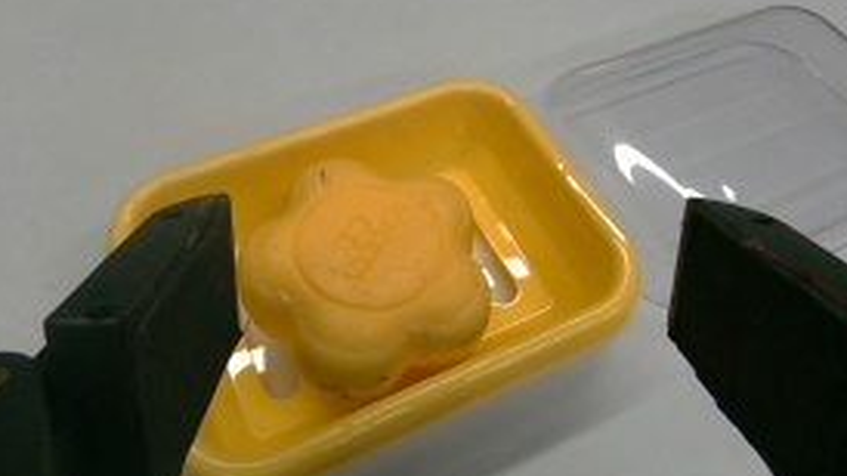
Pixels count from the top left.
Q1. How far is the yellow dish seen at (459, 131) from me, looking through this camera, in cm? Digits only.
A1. 22.0

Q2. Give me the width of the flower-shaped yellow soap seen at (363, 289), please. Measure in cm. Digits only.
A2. 5.8

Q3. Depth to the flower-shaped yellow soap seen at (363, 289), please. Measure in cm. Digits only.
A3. 15.9

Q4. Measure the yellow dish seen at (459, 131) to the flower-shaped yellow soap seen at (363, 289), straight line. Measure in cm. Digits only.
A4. 8.0

